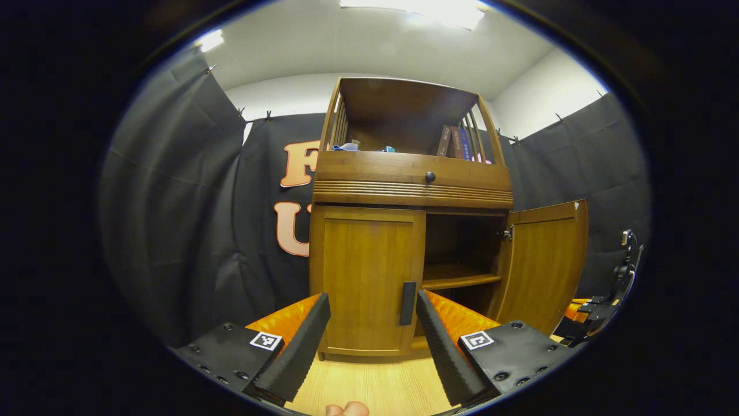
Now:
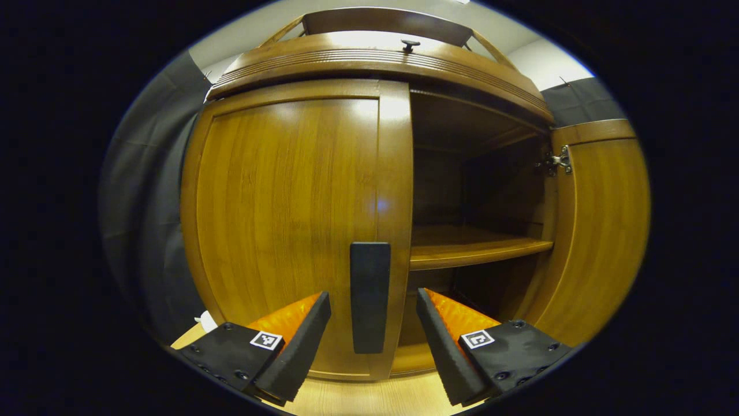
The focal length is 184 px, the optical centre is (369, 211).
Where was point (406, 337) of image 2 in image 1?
[418, 330]
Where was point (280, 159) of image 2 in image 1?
[371, 249]
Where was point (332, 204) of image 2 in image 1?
[393, 267]
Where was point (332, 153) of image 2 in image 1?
[393, 248]
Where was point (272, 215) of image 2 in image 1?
[368, 271]
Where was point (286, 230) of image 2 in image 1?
[374, 277]
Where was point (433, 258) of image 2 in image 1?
[431, 286]
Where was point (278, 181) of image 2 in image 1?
[371, 258]
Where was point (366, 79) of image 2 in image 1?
[405, 209]
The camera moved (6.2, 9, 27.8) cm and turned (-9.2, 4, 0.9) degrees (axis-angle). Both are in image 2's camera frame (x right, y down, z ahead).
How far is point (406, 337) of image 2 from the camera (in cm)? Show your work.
Match in image 1: (418, 330)
Lens distortion: too large to triangulate
Estimated depth ≈ 33.8 cm
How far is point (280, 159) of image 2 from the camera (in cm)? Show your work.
Match in image 1: (371, 249)
Lens distortion: too large to triangulate
Estimated depth ≈ 15.8 cm
